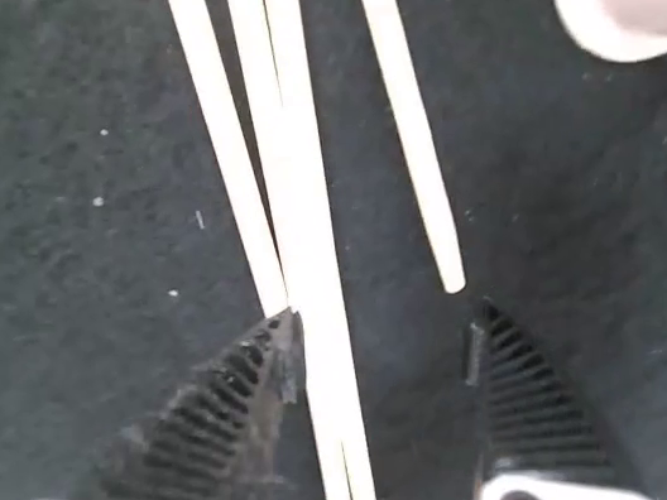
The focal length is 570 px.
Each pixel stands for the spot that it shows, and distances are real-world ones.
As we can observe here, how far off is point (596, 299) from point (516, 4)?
76 millimetres

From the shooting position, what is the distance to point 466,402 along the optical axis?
0.147m

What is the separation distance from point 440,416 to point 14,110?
4.55 inches

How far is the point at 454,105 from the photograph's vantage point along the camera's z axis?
121 millimetres

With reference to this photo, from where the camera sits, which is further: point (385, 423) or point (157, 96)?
point (385, 423)

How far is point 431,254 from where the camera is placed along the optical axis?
0.132 m

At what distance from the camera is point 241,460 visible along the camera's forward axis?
8.9 cm

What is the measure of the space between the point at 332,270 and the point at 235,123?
3.7 cm

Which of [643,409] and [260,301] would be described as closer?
[260,301]

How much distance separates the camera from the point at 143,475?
83mm

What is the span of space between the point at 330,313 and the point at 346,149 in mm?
37

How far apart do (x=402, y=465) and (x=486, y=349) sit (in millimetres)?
55

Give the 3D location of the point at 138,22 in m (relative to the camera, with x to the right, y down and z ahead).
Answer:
(-0.035, -0.041, 0.105)

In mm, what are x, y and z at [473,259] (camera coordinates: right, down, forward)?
(33, 2, 135)

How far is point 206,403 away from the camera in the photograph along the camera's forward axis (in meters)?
0.097

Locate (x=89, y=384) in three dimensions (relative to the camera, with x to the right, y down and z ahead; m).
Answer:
(-0.052, 0.029, 0.124)

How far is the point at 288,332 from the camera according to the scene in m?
0.119

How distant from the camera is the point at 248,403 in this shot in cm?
9.9

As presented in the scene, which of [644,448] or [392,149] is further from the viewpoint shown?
[644,448]

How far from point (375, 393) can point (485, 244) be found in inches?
1.76

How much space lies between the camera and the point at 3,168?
0.355 feet
